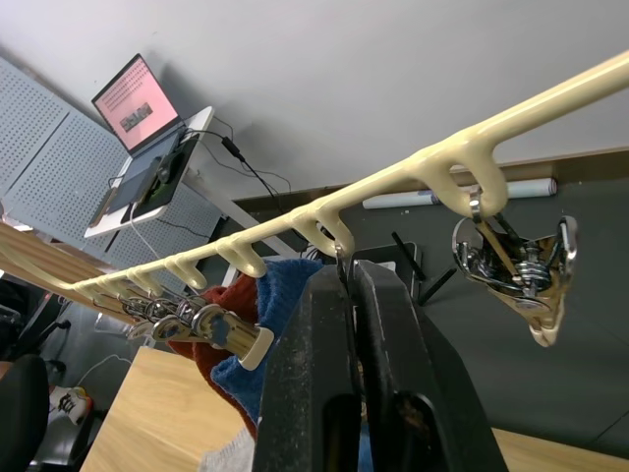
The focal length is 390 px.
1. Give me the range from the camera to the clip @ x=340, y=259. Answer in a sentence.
Along the camera's viewing axis, the clip @ x=340, y=259 is 96 millimeters out.
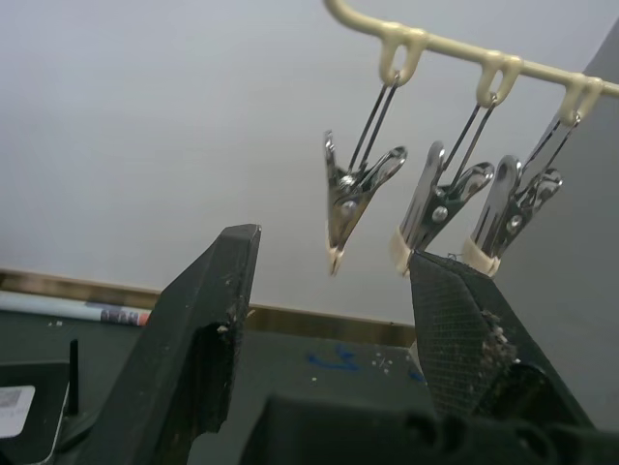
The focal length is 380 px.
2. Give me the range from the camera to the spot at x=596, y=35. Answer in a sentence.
Along the camera's viewing axis, the spot at x=596, y=35 is 653 millimeters out.
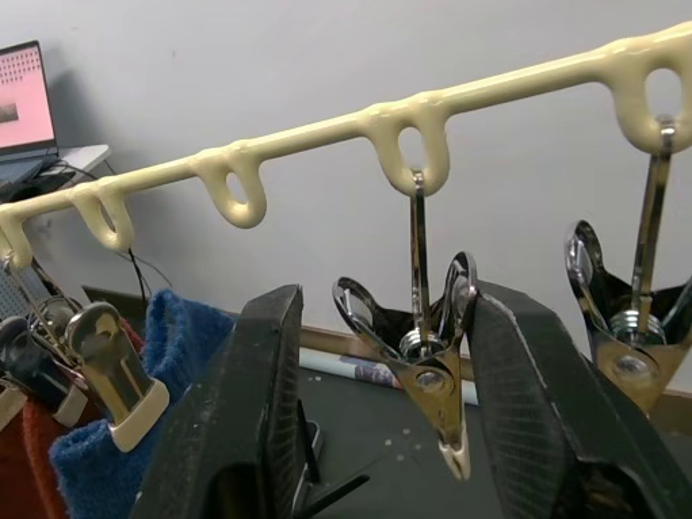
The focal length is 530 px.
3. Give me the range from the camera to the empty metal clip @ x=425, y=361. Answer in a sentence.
Along the camera's viewing axis, the empty metal clip @ x=425, y=361 is 107 millimeters out.
